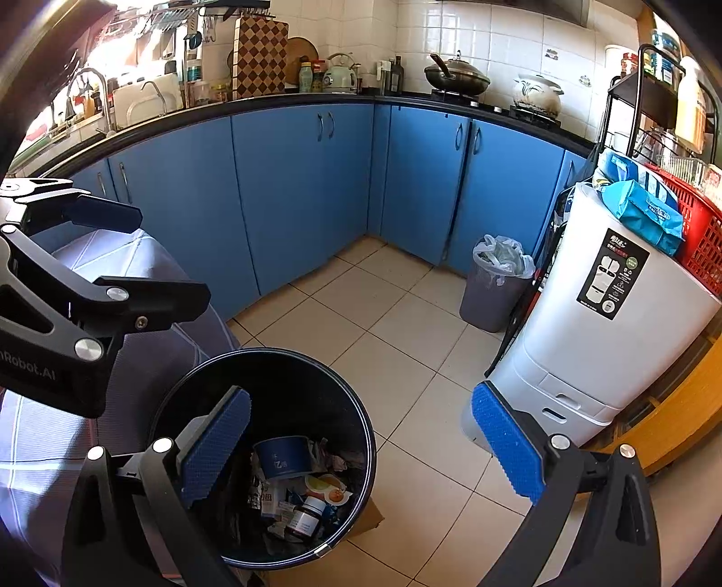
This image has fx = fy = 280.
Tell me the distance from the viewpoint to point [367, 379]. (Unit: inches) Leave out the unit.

34

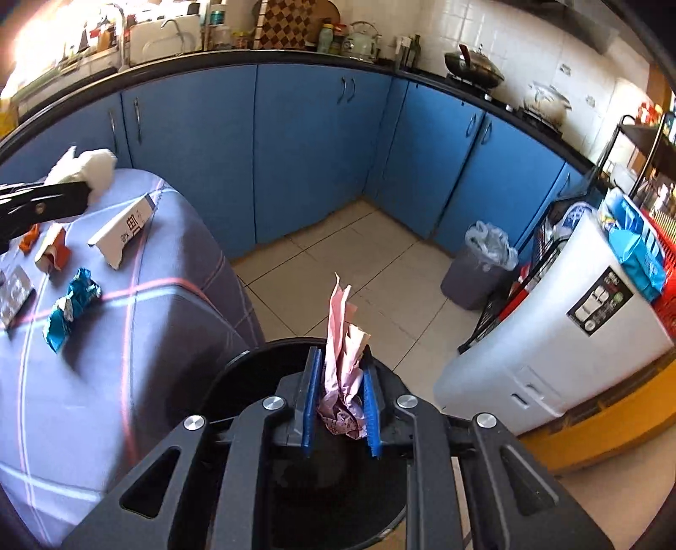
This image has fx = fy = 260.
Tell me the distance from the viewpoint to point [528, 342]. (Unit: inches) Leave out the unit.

18

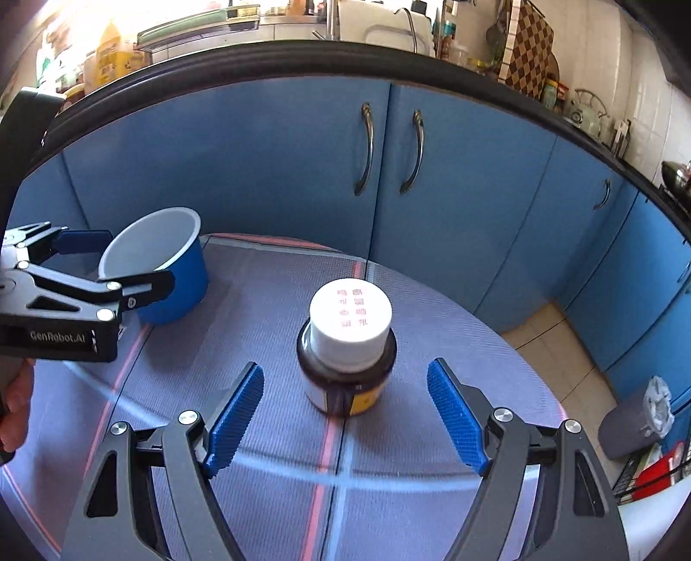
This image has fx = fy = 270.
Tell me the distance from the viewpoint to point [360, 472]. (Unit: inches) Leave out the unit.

4

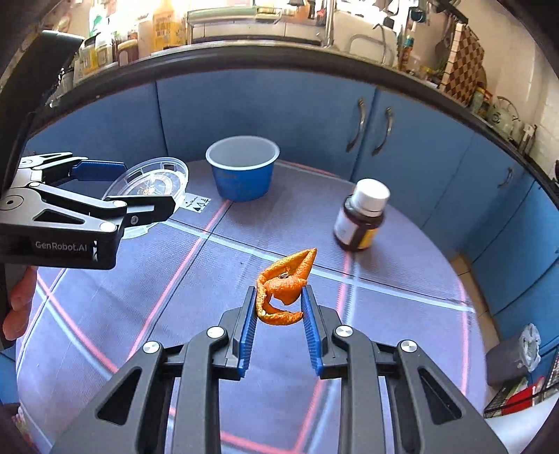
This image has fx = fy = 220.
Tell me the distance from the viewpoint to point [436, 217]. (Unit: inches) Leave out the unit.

24

